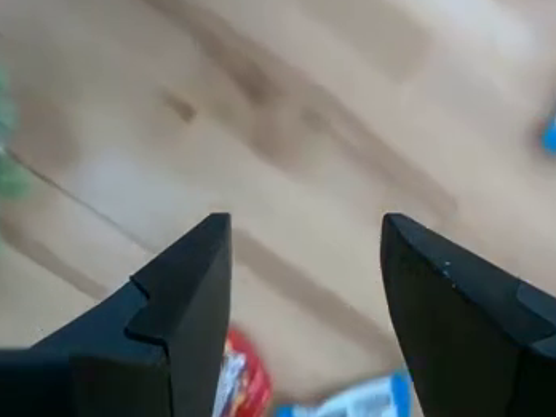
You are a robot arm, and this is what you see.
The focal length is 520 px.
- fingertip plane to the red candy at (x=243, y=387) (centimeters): 15
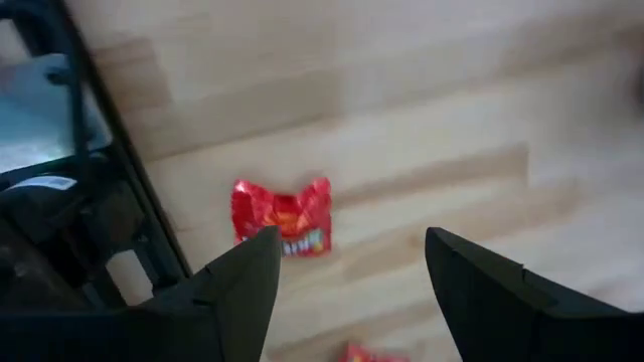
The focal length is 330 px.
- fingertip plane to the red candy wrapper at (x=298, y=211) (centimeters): 11
